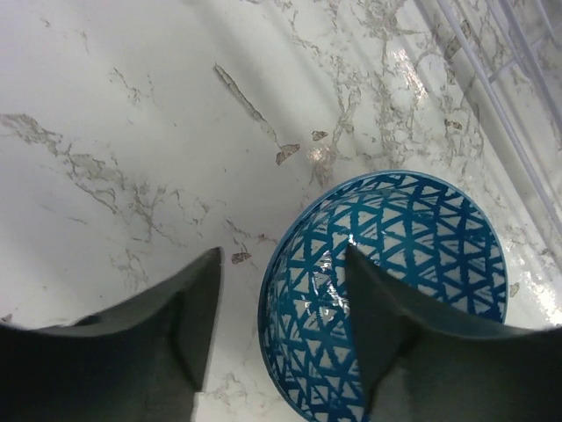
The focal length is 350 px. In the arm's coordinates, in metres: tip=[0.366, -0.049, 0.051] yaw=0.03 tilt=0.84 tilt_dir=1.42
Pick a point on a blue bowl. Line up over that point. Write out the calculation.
Blue bowl: pixel (407, 219)
Going straight down, the gripper lands at: (268, 241)
Offset right in the picture ≈ 0.068 m
Offset up in the picture ≈ 0.012 m
Picture right, in the arm's axes = (cos(yaw), sin(yaw)) = (cos(0.03), sin(0.03)) = (1.000, 0.030)
Picture up, in the arm's axes = (-sin(yaw), cos(yaw)) = (-0.030, 1.000)
Move = offset right × picture right + offset up × picture up = 0.068 × (1.000, 0.030) + 0.012 × (-0.030, 1.000) = (0.068, 0.014) m
Goal = tip + move = (0.366, -0.049) + (0.068, 0.014) = (0.434, -0.035) m
Length of the move = √(0.068² + 0.014²) = 0.069 m
Already lined up (within 0.02 m)? 0.069 ≥ 0.02, so no
